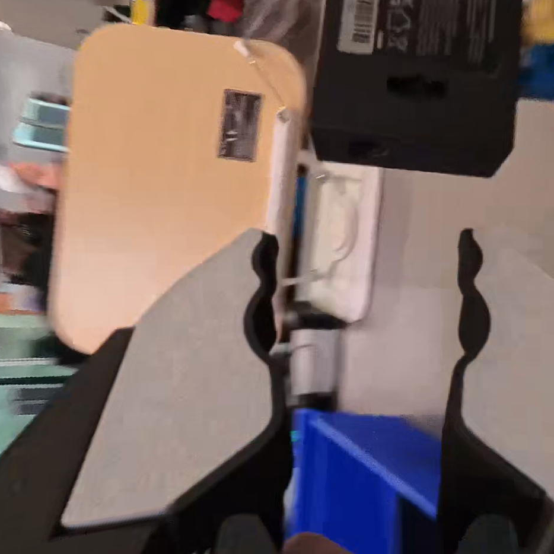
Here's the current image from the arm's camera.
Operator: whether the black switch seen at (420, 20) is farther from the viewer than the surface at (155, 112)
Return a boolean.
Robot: False
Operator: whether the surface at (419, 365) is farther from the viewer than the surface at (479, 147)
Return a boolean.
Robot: True
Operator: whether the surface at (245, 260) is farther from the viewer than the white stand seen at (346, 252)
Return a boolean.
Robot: False
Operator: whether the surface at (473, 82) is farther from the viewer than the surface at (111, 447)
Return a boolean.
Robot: True
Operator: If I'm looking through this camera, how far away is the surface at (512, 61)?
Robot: The camera is 11.5 cm from the surface at (512, 61).
